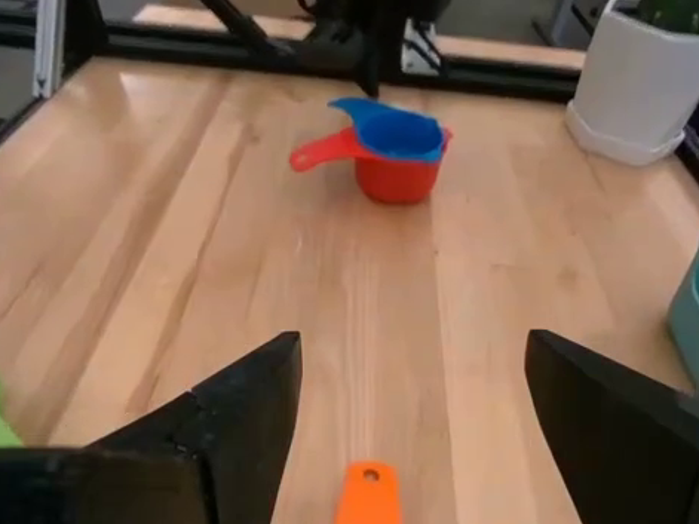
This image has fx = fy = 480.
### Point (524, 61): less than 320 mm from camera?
No

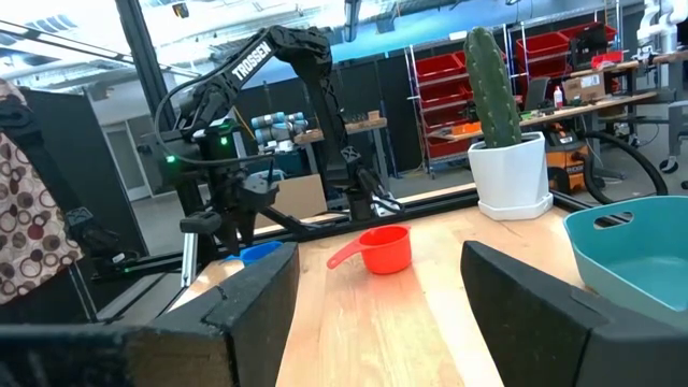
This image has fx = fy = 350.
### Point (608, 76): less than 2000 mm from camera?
No

